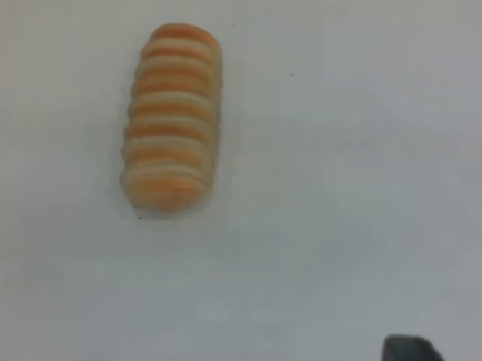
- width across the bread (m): 0.061
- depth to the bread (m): 0.444
